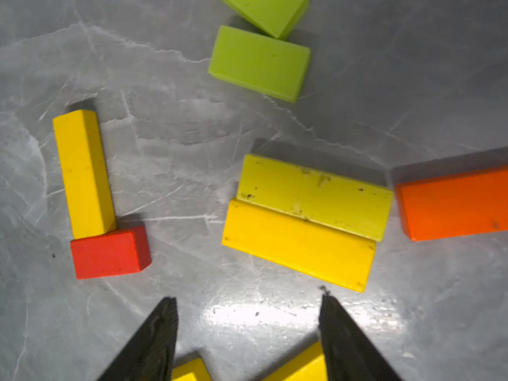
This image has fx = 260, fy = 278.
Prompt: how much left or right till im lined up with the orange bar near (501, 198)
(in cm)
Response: I'd say 13.6 cm to the right.

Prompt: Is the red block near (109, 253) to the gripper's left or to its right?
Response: The red block near (109, 253)? left.

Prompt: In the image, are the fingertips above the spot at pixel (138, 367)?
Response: Yes.

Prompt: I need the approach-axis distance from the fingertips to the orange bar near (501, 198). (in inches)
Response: Roughly 2.0 in.

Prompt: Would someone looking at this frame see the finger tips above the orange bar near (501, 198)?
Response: No.

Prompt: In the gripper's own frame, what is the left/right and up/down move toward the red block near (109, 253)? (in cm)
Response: Move 9.7 cm to the left and 5.5 cm down.

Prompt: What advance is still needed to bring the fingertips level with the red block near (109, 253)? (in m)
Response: Around 0.085 m forward.

